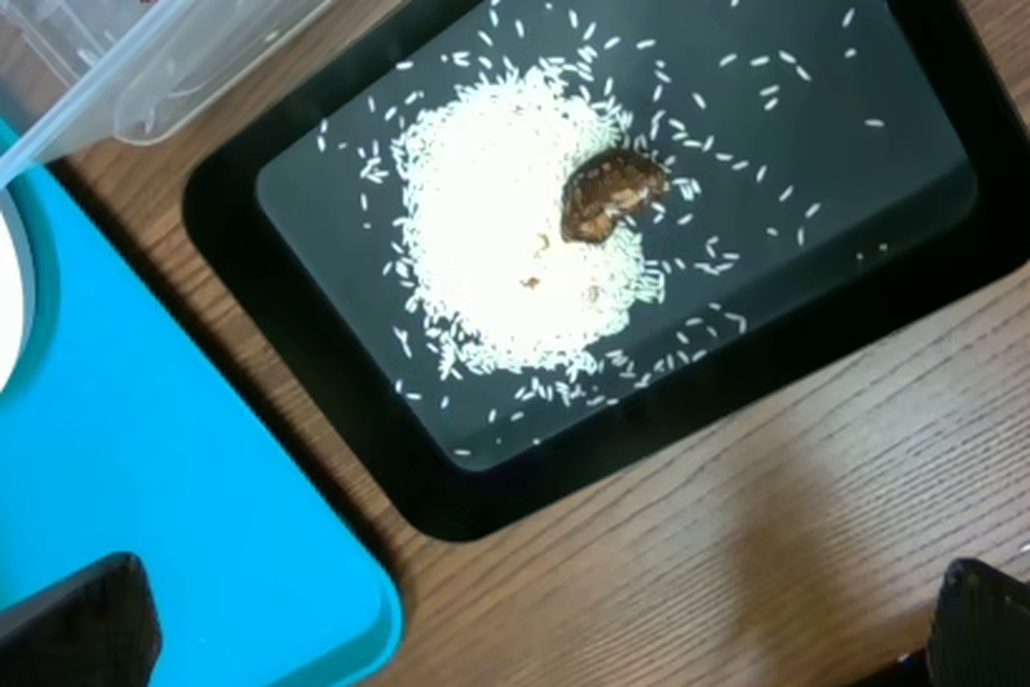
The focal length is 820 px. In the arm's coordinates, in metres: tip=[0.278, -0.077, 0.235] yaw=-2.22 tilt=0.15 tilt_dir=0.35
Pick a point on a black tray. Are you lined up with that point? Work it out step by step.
Black tray: pixel (933, 189)
Spot straight below the gripper: (619, 196)
Offset right in the picture ≈ 0.115 m
Offset up in the picture ≈ 0.002 m
Picture right, in the arm's axes = (cos(yaw), sin(yaw)) = (cos(-2.22), sin(-2.22)) = (-0.605, -0.797)
Picture up, in the arm's axes = (-sin(yaw), cos(yaw)) = (0.797, -0.605)
Move = offset right * picture right + offset up * picture up = 0.115 * (-0.605, -0.797) + 0.002 * (0.797, -0.605) = (-0.068, -0.093) m
Goal = tip + move = (0.278, -0.077) + (-0.068, -0.093) = (0.210, -0.170) m
Length of the move = sqrt((-0.068)^2 + (-0.093)^2) = 0.115 m
Lined up (within 0.02 m)? 0.115 >= 0.02, so no
